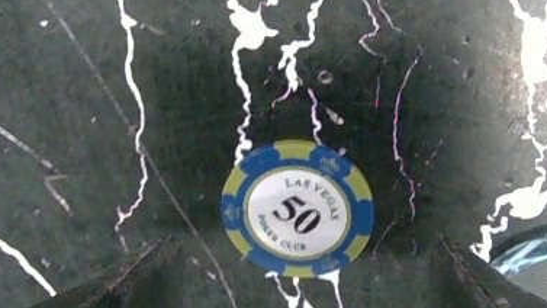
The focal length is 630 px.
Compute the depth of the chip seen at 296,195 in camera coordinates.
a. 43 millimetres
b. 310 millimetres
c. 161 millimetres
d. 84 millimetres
c.
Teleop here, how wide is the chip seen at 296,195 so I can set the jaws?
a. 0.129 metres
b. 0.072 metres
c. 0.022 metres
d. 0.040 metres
d.
